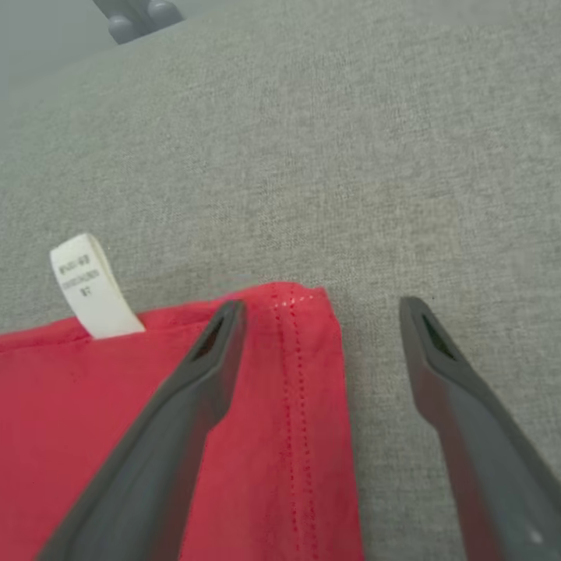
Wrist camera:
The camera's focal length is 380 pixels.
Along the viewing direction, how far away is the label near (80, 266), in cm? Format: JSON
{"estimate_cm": 11.7}
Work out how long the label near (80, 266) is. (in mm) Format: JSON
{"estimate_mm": 35}
